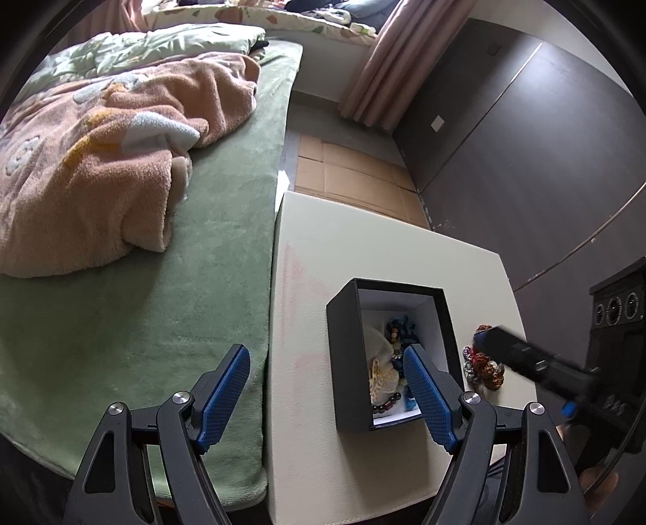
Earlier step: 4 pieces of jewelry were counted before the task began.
Question: How far does the green sheet located at x=141, y=323 lie from the point of view of this shot in centimeters? Leave out the unit.
Answer: 16.6

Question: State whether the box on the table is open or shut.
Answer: Open

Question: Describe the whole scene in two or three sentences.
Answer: A bed with a green cover and a rumpled pink fuzzy blanket stands beside a cream-topped table in a bedroom. On the table are a dark box holding beaded jewelry and a small pile of beads next to it. Black gripper arms with blue pads reach in from the bottom and right, and there is a dark panelled surface and a pink curtain in the background.

Question: Say which is nearer to the lens: the cream table located at x=307, y=258 or the open black jewelry box located at x=348, y=343.
Answer: open black jewelry box

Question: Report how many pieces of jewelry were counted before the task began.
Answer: 4 pieces of jewelry were counted before the task began.

Question: Please tell me the depth of pixel x=201, y=154 as seen from the camera. In centimeters, please. Leave out the unit.
Answer: 27.5

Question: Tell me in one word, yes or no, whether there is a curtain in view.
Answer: Yes

